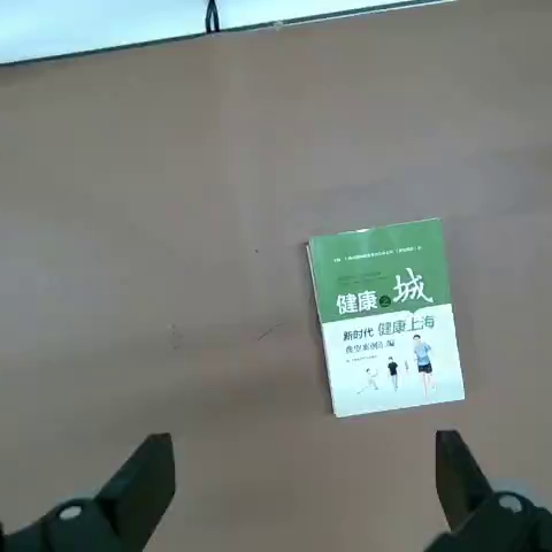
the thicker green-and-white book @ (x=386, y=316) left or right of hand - Right
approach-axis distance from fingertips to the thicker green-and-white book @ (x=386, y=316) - 427mm
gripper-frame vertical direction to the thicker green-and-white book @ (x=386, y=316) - Down
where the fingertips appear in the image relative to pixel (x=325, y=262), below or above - Below
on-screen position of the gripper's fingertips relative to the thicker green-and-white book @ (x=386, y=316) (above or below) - Below
